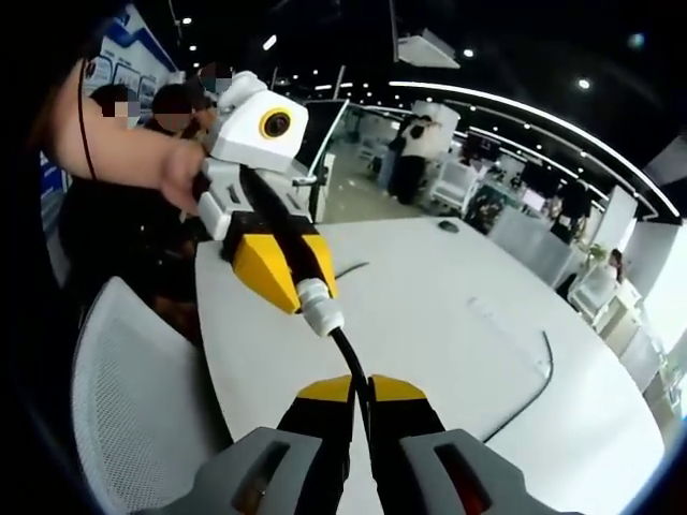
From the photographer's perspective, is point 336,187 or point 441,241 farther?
point 336,187

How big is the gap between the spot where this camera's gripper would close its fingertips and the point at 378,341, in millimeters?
269

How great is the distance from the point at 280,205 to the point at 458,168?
2.694 metres

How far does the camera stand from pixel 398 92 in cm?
418.1

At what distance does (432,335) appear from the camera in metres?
0.419

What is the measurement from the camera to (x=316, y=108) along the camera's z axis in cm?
60.3

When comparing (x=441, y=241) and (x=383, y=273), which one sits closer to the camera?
(x=383, y=273)

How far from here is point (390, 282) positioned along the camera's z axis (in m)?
0.533

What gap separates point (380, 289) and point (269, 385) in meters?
0.315

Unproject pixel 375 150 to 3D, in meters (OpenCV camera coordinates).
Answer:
(0.447, -2.473, 4.391)

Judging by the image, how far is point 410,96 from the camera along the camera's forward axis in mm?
4132

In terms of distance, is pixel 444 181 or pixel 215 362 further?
pixel 444 181

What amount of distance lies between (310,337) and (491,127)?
217.59 inches

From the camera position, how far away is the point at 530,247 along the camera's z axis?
85.5cm

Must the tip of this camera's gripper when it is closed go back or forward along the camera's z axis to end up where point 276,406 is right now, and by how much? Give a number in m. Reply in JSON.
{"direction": "forward", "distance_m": 0.125}

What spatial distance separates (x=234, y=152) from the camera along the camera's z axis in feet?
0.463

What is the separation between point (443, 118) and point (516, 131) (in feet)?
5.549

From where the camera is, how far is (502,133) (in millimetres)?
3518

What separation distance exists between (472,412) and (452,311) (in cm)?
25.3

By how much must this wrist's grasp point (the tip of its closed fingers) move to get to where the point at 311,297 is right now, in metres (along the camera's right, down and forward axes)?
(-0.028, -0.044, 0.000)

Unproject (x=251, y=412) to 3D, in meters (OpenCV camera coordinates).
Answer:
(-0.135, 0.192, 0.231)

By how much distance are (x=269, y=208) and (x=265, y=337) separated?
0.253m

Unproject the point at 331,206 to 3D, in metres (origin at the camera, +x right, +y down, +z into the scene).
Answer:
(-0.295, -0.768, 2.829)

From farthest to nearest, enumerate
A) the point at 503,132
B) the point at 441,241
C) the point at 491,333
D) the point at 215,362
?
the point at 503,132 → the point at 441,241 → the point at 491,333 → the point at 215,362

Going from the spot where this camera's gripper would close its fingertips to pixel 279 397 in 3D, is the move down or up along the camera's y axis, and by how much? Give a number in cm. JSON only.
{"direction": "down", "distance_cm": 11.8}

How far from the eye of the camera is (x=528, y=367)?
14.70 inches

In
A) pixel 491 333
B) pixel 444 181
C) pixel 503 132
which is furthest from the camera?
pixel 503 132
